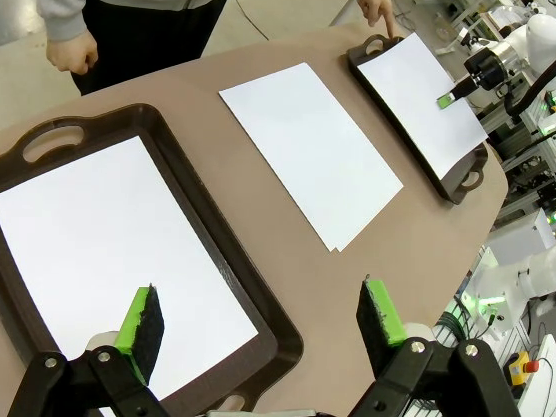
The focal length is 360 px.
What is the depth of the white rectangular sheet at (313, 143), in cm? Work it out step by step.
Actual span ≈ 30.0 cm
Edges: (266, 76), (368, 221)
Span in pixels = sqrt((368 - 266)^2 + (221 - 76)^2) = 177 px
Depth = focal length * actual span / span in pixels = 360 * 30.0 / 177 = 61.0 cm
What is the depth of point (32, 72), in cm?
137.7
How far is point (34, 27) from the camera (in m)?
1.47
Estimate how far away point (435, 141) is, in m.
0.71
